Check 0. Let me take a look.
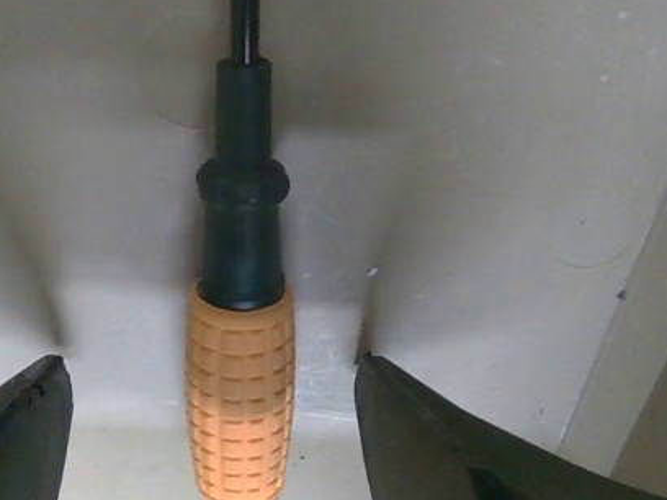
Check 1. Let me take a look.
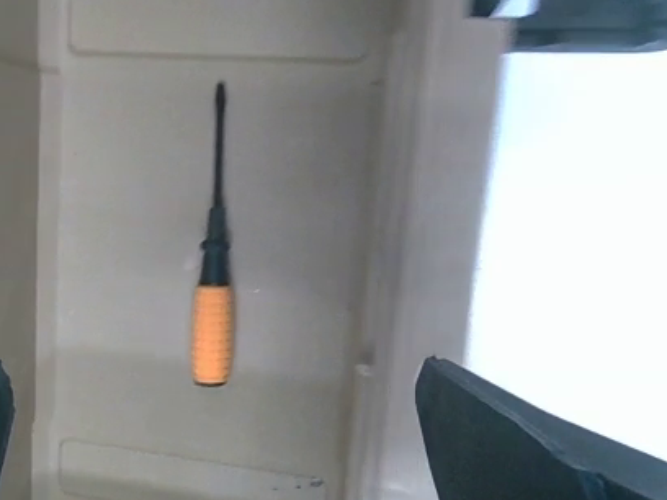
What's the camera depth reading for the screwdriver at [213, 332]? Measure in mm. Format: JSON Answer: {"estimate_mm": 379}
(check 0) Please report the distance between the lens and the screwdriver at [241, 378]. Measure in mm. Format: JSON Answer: {"estimate_mm": 131}
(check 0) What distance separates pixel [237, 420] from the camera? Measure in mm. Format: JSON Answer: {"estimate_mm": 135}
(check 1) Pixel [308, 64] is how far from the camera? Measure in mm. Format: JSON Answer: {"estimate_mm": 368}
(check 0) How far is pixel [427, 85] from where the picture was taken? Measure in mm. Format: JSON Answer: {"estimate_mm": 123}
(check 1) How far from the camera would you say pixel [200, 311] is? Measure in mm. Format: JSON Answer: {"estimate_mm": 380}
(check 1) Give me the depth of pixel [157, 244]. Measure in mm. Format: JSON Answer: {"estimate_mm": 385}
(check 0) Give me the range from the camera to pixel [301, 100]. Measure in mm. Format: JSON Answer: {"estimate_mm": 121}
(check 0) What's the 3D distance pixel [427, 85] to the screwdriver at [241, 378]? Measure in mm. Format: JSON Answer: {"estimate_mm": 62}
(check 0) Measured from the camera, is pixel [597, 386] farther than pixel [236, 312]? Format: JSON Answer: {"estimate": true}
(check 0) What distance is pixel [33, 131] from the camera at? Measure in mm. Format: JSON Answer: {"estimate_mm": 118}
